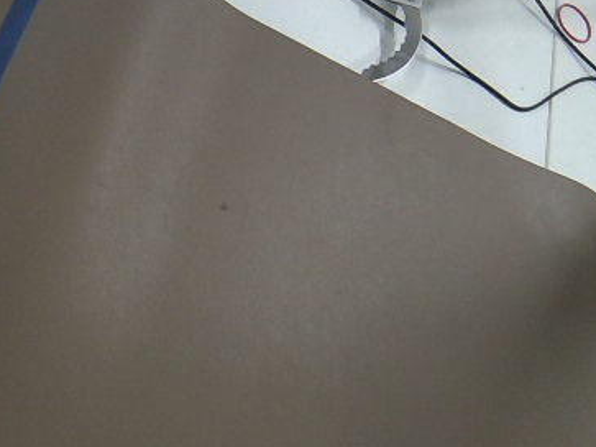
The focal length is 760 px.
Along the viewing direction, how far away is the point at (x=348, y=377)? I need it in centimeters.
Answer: 36.1 cm from the camera.
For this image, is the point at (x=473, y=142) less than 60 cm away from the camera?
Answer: yes
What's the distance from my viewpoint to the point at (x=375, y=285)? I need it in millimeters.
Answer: Depth: 390 mm.
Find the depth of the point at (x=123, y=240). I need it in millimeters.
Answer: 331 mm from the camera.
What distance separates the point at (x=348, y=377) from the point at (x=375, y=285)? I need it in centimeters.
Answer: I get 5.3 cm.
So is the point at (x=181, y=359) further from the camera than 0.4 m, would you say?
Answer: no
